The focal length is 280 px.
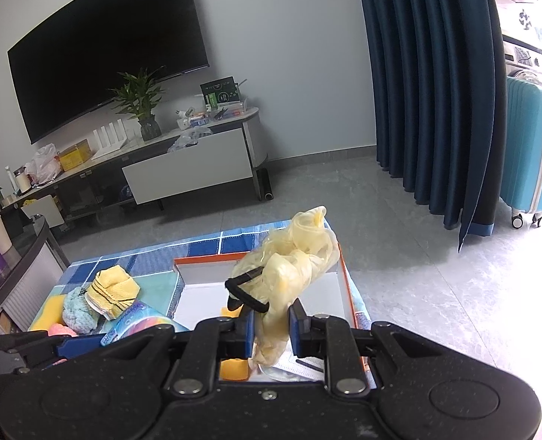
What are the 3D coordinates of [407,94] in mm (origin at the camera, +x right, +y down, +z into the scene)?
(548, -516, 951)

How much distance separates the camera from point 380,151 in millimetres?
1383

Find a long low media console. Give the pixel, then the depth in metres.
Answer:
(178, 159), 1.122 metres

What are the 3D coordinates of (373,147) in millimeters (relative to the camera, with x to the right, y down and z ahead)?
(605, -439, 1547)

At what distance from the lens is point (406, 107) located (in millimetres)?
994

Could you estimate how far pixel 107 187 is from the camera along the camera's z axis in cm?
131.7

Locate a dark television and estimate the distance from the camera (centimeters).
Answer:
(106,56), 111.0 centimeters

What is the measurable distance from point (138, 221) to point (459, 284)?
1.511 m

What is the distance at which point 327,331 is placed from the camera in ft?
0.274

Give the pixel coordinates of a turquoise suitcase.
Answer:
(533, 144)

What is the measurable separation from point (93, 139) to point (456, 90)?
1784 millimetres

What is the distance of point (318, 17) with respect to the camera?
1.145m

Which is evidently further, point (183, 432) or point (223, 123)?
point (223, 123)

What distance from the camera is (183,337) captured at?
0.083 m

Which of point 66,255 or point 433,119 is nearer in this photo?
point 433,119

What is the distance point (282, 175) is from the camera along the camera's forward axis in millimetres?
1556

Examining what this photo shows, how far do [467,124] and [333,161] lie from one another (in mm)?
938

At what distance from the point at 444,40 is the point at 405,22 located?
23.3 cm

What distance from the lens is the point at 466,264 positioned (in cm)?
74.2

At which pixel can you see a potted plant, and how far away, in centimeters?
[138,100], 116.1 centimeters

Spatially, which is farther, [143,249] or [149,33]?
[149,33]
